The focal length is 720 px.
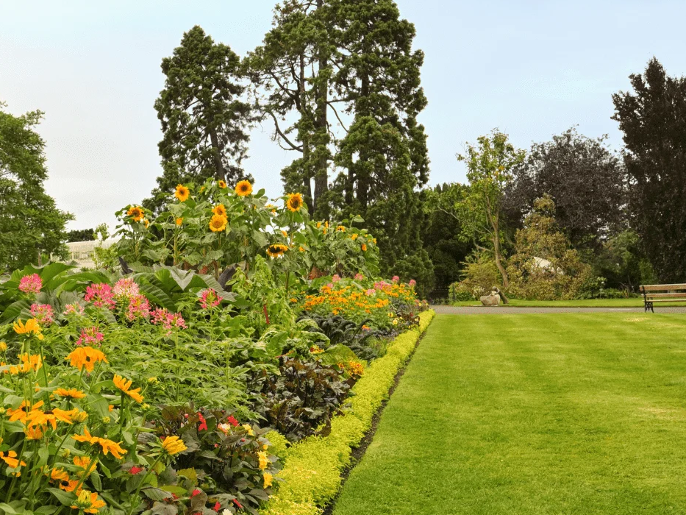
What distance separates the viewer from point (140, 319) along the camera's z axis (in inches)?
149

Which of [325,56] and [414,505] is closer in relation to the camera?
[414,505]

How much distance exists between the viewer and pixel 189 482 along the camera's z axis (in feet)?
7.81

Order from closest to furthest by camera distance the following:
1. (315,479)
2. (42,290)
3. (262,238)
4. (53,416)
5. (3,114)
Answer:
(53,416)
(315,479)
(42,290)
(262,238)
(3,114)

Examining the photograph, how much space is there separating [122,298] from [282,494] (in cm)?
143

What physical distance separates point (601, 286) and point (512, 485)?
22130mm

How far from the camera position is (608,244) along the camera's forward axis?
27.8 metres

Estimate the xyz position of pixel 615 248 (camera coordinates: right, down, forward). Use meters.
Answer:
(8.89, -0.28, 26.56)

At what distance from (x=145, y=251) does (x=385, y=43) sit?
1367 cm

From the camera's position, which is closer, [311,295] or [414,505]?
[414,505]

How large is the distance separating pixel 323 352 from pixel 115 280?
184 cm

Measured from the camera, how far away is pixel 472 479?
3817 millimetres

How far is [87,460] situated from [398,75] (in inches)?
692

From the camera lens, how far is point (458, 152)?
27.0 meters

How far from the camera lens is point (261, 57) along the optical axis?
64.4 feet

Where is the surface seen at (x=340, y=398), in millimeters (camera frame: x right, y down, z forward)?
(-37, 938, 4831)

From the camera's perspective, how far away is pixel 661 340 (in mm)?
9352

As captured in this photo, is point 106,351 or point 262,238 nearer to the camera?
point 106,351

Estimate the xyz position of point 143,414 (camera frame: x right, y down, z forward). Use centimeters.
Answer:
(-73, 58, 252)

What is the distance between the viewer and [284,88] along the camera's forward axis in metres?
20.0

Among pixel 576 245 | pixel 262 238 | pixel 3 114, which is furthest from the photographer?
pixel 576 245

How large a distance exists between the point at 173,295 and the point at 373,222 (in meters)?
12.8

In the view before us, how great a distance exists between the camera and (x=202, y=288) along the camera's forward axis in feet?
16.2
